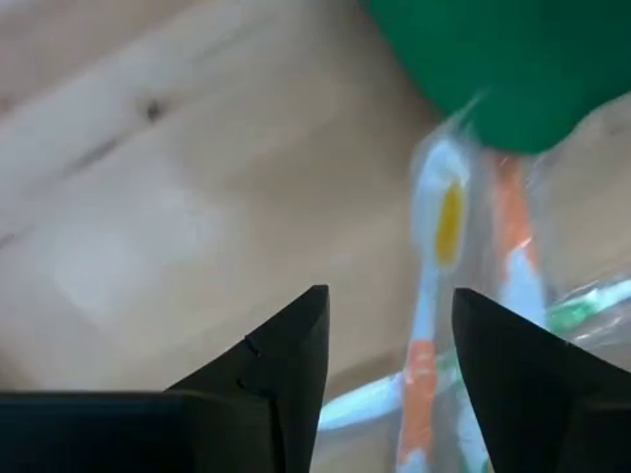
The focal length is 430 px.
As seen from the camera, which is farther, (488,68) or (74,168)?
(74,168)

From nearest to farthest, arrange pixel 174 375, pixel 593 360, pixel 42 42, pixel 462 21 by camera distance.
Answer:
pixel 593 360 → pixel 462 21 → pixel 42 42 → pixel 174 375

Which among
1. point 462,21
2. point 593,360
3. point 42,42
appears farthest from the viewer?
point 42,42

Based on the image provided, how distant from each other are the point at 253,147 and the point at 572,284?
124 mm

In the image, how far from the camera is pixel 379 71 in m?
0.123

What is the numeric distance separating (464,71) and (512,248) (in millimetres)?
60

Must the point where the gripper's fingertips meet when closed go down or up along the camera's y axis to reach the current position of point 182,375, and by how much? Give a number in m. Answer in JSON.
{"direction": "down", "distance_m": 0.033}

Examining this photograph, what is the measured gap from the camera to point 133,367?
16.7cm

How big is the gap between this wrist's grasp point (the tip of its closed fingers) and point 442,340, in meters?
0.061

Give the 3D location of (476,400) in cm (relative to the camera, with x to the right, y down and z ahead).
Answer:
(3.4, 3.4, 8.6)

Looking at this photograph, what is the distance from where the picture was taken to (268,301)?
0.154 metres

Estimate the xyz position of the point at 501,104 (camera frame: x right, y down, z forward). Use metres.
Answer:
(0.049, -0.035, 0.108)

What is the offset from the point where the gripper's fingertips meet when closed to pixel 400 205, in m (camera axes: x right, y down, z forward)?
(0.008, -0.030, 0.031)

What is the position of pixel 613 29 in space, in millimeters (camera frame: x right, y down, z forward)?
(78, -54, 104)

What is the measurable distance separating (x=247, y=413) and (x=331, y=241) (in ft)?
0.320

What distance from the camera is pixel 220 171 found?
0.136m

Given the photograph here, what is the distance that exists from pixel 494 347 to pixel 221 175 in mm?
95

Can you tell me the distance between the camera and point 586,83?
111mm

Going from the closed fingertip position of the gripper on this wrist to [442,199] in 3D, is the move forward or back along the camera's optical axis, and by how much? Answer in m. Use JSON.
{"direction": "forward", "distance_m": 0.027}

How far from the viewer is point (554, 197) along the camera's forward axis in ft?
0.448

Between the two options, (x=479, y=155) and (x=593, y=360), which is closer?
(x=593, y=360)

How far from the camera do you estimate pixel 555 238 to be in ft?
0.467

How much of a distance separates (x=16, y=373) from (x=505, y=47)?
199 mm

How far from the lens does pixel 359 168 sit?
135 millimetres

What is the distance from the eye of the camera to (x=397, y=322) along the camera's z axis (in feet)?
0.516

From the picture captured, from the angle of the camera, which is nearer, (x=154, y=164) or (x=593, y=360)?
(x=593, y=360)

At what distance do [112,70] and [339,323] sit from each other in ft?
0.355
